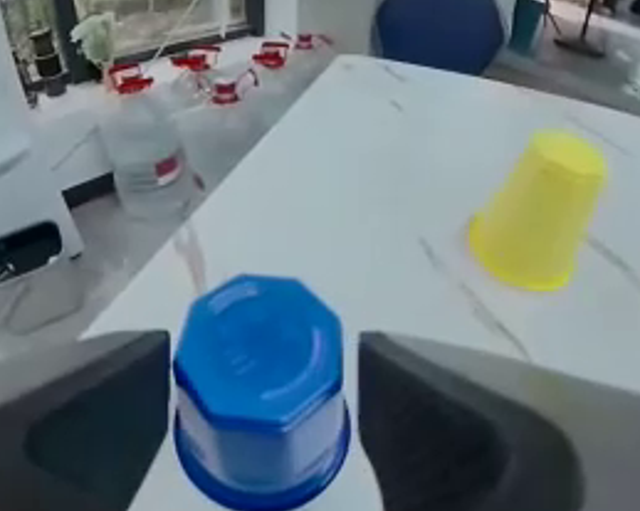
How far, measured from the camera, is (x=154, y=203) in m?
1.232

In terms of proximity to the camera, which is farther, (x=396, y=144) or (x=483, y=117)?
(x=483, y=117)

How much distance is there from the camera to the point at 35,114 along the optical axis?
99.4 centimetres

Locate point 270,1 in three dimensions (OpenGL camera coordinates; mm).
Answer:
(-209, 1199, -1485)

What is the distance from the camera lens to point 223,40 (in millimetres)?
1551

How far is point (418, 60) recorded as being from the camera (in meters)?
1.181

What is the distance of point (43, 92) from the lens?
1.072 metres

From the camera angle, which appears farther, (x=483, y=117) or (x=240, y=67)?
(x=240, y=67)

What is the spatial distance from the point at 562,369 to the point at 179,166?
119.4cm

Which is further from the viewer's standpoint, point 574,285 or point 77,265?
point 77,265

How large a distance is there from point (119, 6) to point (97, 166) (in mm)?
727

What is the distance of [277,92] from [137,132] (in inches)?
18.53

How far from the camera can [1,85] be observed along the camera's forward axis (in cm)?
61.8

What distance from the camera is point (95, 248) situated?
114.8 centimetres

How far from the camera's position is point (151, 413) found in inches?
4.11

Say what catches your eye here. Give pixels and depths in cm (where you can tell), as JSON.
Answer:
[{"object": "cups", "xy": [539, 213], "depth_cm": 20.1}, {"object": "blue cap", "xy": [253, 499]}]

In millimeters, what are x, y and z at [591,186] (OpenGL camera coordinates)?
(148, 29, -183)

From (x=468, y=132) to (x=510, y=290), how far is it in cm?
19.1
